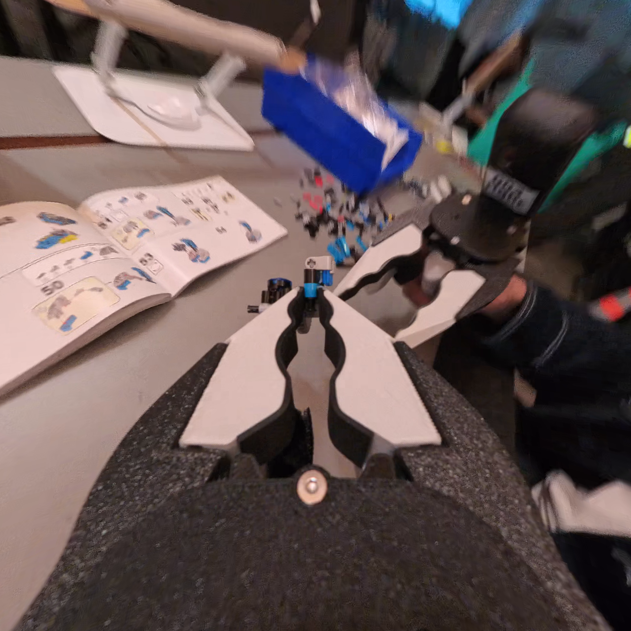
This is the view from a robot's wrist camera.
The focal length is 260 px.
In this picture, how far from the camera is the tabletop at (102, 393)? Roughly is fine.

Approximately 184 mm.

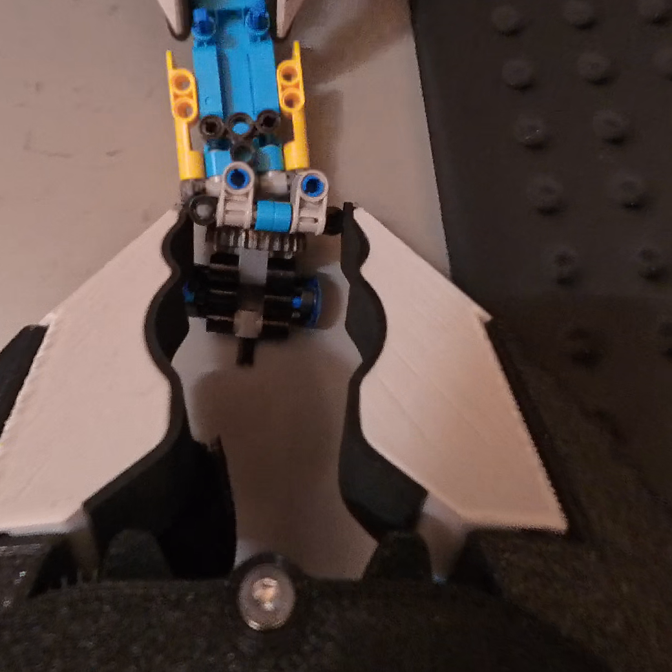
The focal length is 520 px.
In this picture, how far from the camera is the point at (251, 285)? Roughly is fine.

Approximately 138 mm.

